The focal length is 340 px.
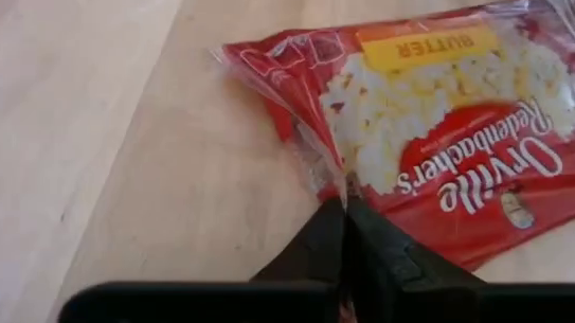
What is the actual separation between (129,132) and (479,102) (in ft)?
0.377

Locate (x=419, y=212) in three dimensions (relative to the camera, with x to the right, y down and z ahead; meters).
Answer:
(0.042, 0.016, 0.105)

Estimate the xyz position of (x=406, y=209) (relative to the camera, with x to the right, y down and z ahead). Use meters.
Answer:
(0.037, 0.015, 0.105)

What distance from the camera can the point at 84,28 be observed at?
4.29 inches

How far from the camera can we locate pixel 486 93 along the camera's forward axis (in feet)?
0.389

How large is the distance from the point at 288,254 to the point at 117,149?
0.058 m

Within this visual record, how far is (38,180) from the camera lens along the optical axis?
8.8cm

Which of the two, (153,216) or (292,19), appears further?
(292,19)

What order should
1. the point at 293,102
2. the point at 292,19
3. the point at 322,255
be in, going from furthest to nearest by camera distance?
the point at 292,19, the point at 293,102, the point at 322,255

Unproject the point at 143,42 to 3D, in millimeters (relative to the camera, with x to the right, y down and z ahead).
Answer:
(-46, -38, 113)

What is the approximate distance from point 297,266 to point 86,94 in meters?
0.079

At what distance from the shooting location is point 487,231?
0.105 meters

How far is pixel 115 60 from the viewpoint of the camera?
0.108 meters

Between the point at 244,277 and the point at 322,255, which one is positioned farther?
the point at 244,277

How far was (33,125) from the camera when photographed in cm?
9.3

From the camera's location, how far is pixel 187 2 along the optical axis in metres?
0.125

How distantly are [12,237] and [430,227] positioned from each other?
0.109 metres

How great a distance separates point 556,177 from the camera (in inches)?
4.38

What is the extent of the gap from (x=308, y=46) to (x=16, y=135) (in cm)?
8.9

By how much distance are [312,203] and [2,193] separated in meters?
0.078

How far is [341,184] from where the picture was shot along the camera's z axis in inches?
4.21

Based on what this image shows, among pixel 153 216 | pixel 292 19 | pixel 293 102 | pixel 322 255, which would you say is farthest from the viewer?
pixel 292 19
